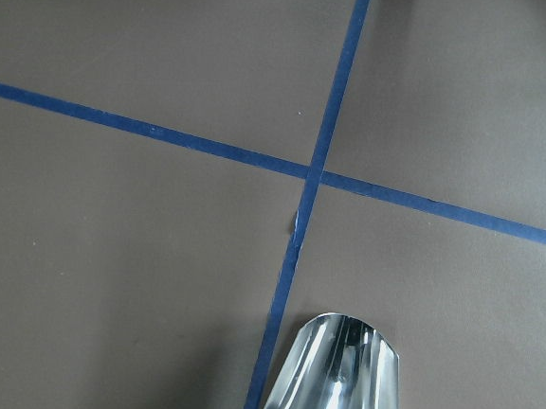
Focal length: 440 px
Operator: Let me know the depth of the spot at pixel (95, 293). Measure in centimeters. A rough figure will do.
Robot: Depth: 32 cm.
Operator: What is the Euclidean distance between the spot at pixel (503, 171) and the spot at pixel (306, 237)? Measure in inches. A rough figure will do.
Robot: 6 in or so.
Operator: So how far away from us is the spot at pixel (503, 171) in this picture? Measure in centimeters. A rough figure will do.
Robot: It's 32 cm away.
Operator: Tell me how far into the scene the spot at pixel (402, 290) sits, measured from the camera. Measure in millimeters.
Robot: About 317 mm from the camera.
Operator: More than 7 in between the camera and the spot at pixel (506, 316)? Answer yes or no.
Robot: yes
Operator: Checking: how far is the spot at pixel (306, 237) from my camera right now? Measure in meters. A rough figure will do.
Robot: Roughly 0.32 m.
